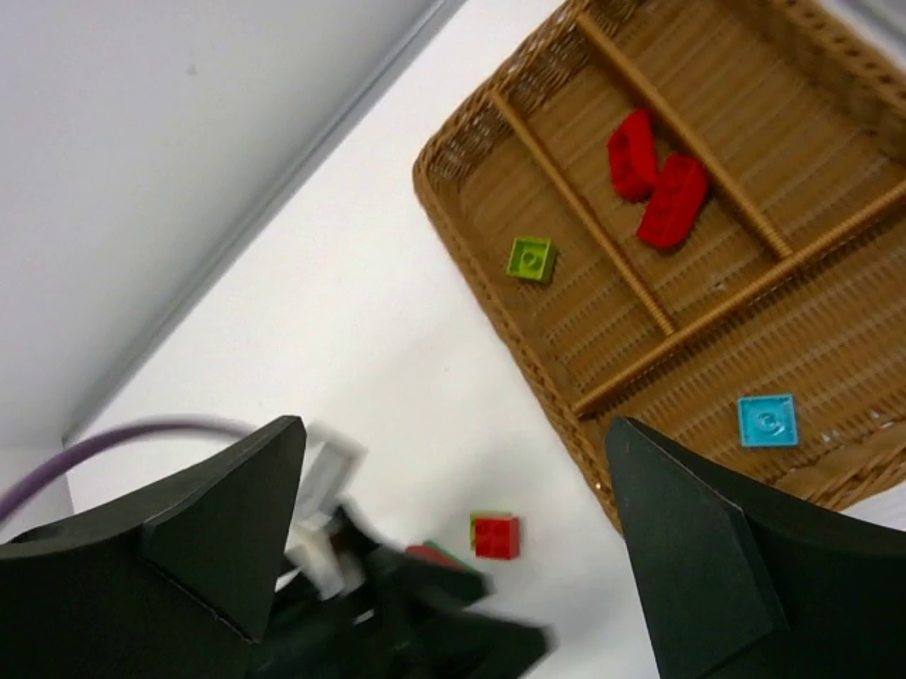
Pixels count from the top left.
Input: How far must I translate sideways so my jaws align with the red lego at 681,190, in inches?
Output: Right 6.3 in.
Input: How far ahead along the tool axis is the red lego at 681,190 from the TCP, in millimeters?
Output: 259 mm.
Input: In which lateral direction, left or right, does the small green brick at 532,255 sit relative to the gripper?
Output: Right.
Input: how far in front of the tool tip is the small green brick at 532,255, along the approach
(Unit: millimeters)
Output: 283 mm.
